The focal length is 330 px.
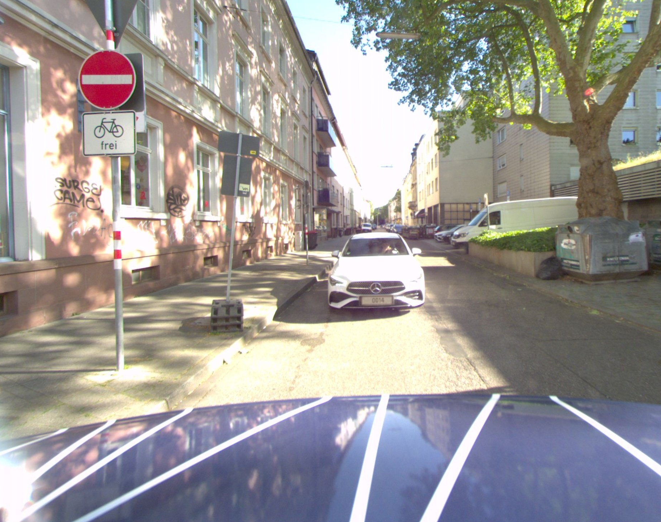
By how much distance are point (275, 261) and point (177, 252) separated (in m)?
6.18

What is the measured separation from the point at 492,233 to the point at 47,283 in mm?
14360

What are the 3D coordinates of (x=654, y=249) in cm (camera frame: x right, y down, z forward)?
(869, -25, 744)

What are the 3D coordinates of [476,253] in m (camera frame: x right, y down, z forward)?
(6.70, -0.31, 14.02)

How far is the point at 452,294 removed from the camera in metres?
7.68

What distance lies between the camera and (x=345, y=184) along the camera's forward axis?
154 feet

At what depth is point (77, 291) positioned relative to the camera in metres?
5.90

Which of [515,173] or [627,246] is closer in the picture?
[627,246]

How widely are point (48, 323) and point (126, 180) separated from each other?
11.4ft

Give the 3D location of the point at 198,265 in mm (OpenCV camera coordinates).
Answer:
(-3272, 65, 9216)

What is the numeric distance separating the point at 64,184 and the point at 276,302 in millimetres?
3931

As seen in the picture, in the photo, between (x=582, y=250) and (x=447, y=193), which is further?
(x=447, y=193)

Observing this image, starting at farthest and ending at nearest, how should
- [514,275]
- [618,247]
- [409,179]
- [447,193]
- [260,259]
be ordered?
[409,179]
[447,193]
[260,259]
[514,275]
[618,247]

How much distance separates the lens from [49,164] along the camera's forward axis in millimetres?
5397

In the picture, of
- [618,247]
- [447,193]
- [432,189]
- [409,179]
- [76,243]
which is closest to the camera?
[76,243]

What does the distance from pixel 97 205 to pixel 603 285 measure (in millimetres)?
10593

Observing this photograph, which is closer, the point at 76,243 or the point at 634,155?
the point at 76,243

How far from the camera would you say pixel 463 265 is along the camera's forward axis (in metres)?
12.9

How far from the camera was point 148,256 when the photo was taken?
7434 millimetres

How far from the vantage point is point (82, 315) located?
598 cm

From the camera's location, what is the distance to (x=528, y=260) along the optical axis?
350 inches

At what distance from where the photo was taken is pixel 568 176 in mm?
20857

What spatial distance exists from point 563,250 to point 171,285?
970cm
